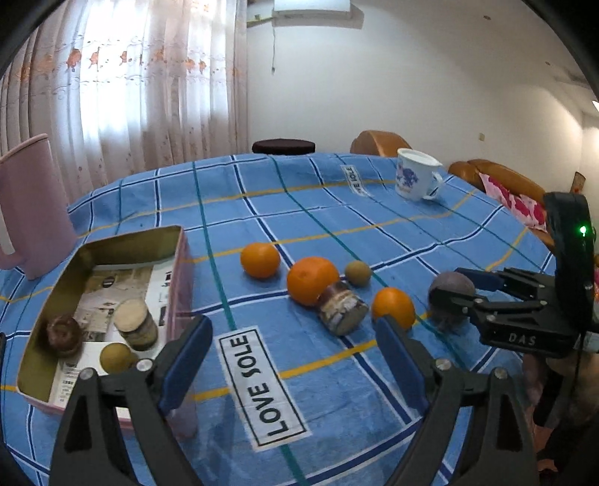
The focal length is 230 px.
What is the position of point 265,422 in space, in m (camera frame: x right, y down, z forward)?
(-0.017, 0.104, 0.115)

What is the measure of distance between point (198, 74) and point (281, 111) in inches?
44.03

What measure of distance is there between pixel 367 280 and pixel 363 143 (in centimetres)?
165.6

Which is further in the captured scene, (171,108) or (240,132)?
(240,132)

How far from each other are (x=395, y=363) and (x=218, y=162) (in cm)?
43.0

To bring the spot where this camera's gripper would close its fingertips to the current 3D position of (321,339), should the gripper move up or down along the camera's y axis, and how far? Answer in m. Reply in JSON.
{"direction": "down", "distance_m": 0.031}

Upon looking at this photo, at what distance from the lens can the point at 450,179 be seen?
0.447 m

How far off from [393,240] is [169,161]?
1371mm

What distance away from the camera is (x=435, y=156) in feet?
6.985

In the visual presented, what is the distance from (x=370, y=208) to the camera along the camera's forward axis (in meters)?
0.377

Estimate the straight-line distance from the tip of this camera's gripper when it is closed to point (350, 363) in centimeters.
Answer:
6.5

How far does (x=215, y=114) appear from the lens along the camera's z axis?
1.668 meters

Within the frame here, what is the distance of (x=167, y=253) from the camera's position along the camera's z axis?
0.236m

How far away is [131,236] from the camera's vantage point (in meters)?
0.209

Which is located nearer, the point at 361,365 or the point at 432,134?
the point at 361,365

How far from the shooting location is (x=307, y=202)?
37.9 cm

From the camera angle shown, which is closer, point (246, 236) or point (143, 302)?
point (143, 302)

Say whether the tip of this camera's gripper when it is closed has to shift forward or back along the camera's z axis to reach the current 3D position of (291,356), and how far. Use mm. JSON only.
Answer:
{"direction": "forward", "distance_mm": 26}

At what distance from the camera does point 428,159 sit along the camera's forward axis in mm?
403

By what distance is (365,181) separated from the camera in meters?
0.462

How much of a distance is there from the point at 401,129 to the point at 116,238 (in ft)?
8.875

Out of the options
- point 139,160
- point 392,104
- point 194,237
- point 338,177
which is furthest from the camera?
point 392,104

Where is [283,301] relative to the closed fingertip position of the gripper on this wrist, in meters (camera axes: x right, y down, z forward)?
(-0.008, 0.006, 0.072)

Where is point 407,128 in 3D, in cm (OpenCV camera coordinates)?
(127.2, -142.1, 203.3)

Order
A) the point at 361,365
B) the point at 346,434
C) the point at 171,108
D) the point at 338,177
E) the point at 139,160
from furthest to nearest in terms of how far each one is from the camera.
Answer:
the point at 171,108 > the point at 139,160 > the point at 338,177 > the point at 361,365 > the point at 346,434

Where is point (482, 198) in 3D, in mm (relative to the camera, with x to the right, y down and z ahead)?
(419, -128, 367)

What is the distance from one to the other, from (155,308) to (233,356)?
0.092m
